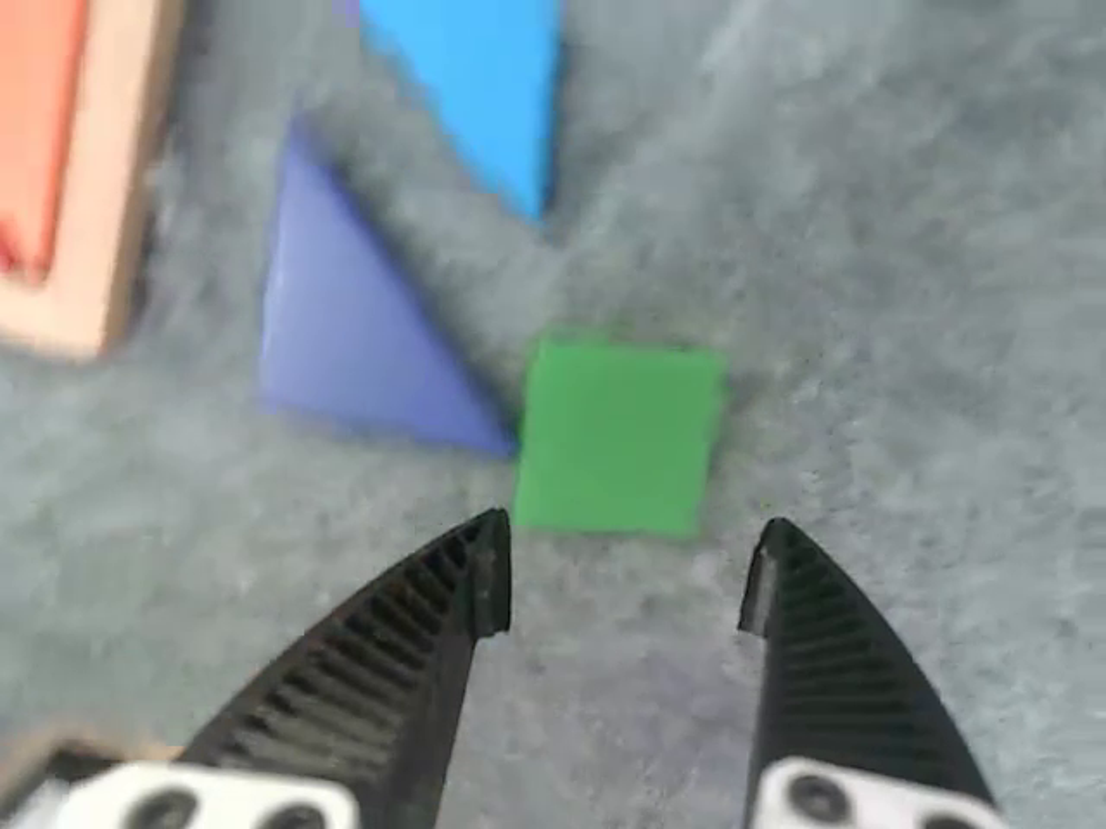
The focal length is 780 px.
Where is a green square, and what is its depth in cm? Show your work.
Location: (619, 432)
Opposite edges: (522, 428), (713, 448)
Size in the image = sqrt((713 - 522)^2 + (448 - 428)^2) = 192 px
True size: about 3.5 cm
Distance = focal length * true size / size in the image = 780 * 3.5 / 192 = 14.2 cm
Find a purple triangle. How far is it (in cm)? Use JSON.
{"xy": [356, 329], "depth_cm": 13.5}
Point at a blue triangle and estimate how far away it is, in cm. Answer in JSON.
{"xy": [474, 87], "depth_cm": 12.7}
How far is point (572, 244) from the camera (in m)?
0.14
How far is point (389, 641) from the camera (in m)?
0.10
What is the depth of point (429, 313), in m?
0.14
